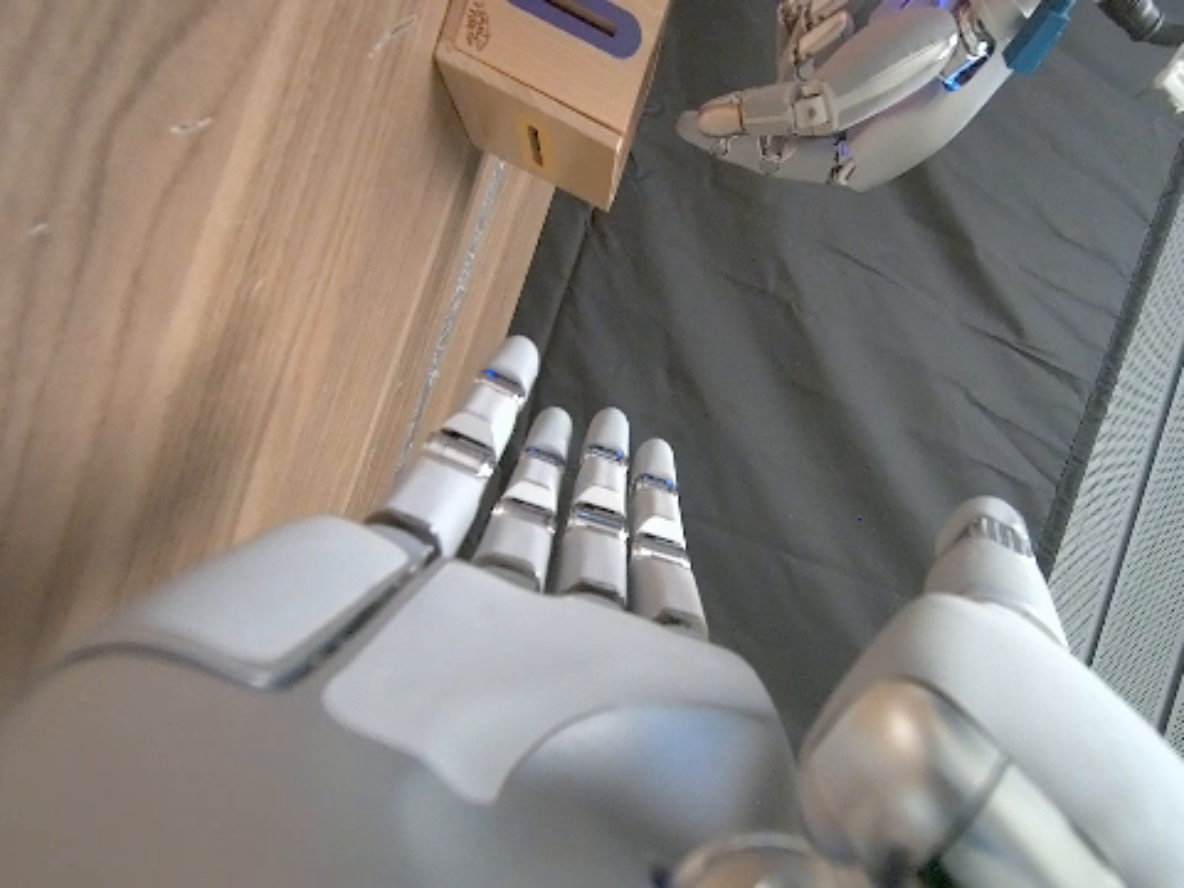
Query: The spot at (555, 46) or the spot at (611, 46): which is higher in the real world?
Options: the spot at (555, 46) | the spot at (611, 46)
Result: the spot at (611, 46)
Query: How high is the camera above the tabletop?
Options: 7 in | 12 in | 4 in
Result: 4 in
